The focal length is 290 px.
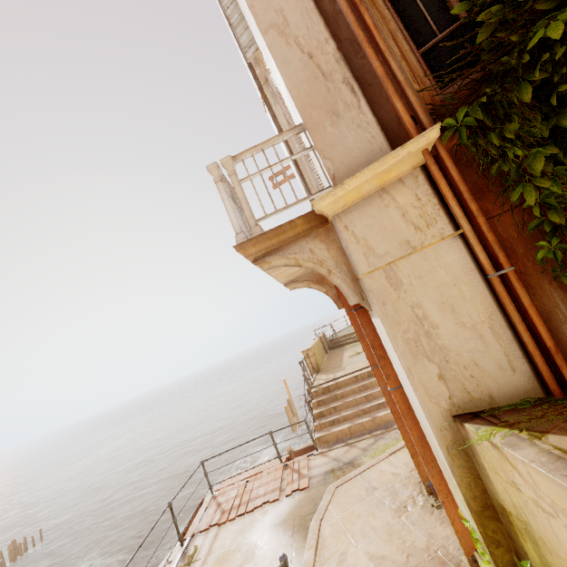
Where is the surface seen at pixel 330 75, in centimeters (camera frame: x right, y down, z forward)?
(53, -233, 323)

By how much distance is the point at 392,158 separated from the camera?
2.74 metres

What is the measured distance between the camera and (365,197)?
2996 millimetres

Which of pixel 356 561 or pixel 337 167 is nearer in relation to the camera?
pixel 337 167

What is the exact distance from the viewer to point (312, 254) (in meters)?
3.38

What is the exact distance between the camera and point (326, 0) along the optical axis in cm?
334

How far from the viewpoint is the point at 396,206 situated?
287cm

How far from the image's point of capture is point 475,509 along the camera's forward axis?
2680 mm

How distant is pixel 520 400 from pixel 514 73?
8.91 ft

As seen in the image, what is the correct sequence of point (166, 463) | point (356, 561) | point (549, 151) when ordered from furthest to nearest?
point (166, 463) → point (356, 561) → point (549, 151)

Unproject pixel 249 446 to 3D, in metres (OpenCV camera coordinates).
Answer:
(-4.05, 19.10, 34.19)

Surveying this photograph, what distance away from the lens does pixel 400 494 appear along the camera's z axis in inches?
204

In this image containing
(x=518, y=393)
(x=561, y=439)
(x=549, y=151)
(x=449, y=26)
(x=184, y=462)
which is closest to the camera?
(x=561, y=439)

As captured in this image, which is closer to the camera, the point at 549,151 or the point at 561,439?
the point at 561,439

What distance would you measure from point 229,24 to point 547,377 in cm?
890

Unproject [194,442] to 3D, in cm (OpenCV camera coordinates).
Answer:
(-1435, 2552, 4694)

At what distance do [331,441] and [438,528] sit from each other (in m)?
4.78

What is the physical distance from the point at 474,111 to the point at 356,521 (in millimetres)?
6071

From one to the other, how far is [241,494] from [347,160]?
8569 mm

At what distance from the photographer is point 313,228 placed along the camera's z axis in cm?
330

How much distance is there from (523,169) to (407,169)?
89 centimetres

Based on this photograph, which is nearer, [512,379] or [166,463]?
[512,379]

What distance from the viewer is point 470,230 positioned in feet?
8.32
